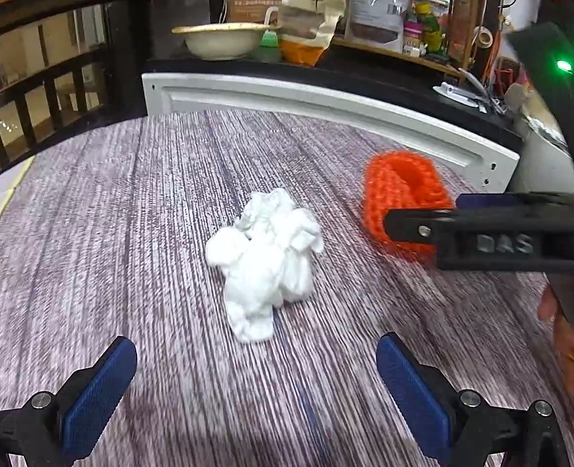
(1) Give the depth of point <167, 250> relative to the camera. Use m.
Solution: It's roughly 0.189 metres from the lens.
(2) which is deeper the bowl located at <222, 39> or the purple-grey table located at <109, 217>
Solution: Farther: the bowl
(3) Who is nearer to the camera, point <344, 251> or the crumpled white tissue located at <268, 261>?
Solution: Going with the crumpled white tissue located at <268, 261>.
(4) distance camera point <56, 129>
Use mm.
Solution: Maybe 879 millimetres.
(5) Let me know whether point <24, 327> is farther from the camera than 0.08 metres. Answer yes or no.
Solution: yes
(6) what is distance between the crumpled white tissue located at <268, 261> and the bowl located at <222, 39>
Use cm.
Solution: ~51.1 centimetres
